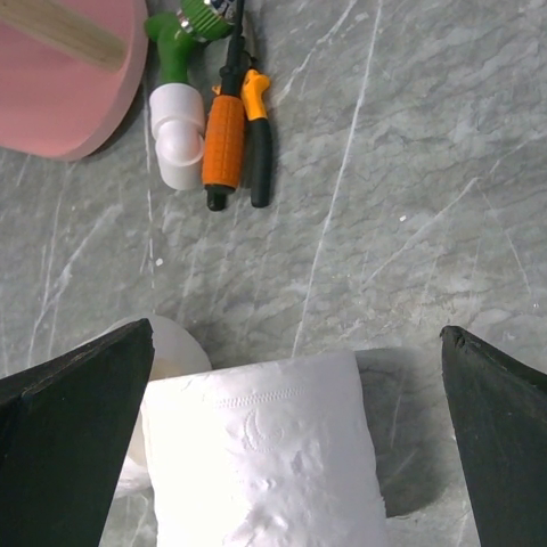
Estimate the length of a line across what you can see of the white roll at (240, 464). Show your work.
Real size ≈ 11.0 cm
Edge pixels: (150, 475), (373, 448)
Apparent size = √((373 - 150)² + (475 - 448)²) = 225 px
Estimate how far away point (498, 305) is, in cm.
26.2
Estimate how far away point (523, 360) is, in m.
0.254
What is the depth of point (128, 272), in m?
0.410
